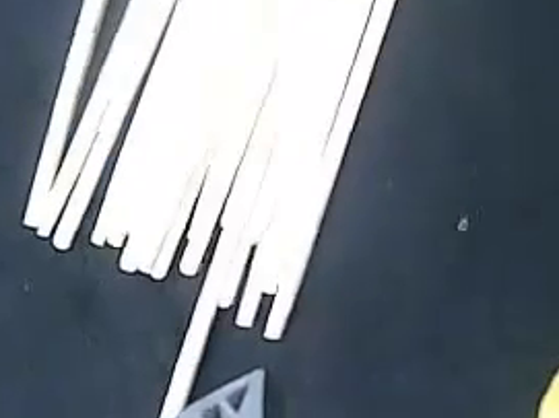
Range to the surface at column 91, row 369?
33.6cm
What's the straight distance from the surface at column 91, row 369 over to the surface at column 293, row 239?
8.9cm
What is the depth value of the surface at column 256, row 165?
32.2cm
What distance is the surface at column 333, row 17 from the camera at?
31.9cm
